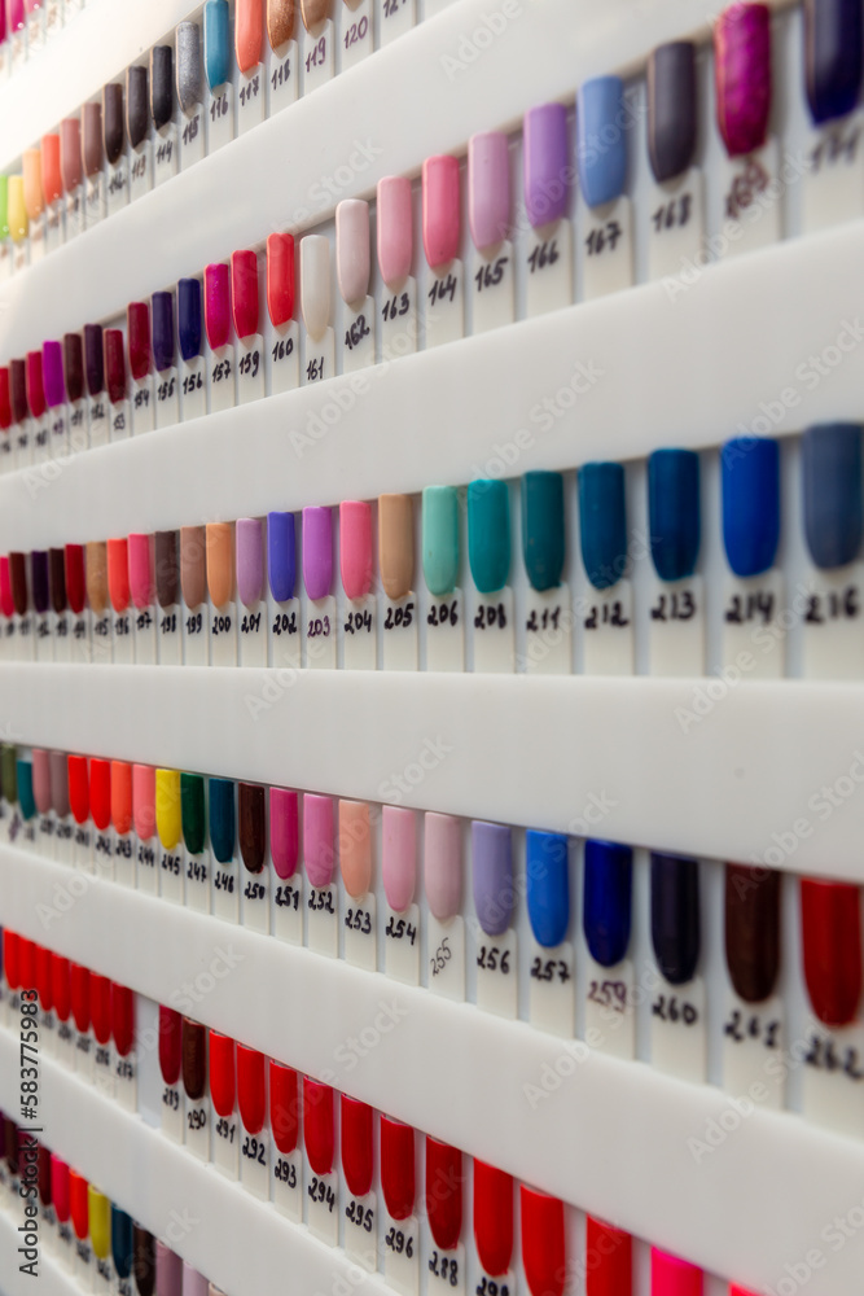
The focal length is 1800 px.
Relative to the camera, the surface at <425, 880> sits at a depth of 40.2 centimetres.
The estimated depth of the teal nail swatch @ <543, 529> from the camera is 37.0 centimetres.
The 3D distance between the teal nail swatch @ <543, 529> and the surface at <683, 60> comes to 9.5 centimetres.
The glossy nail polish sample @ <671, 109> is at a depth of 34.2 centimetres.
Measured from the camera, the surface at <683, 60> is 34.2 centimetres away.
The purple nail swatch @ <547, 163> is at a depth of 36.9 centimetres.
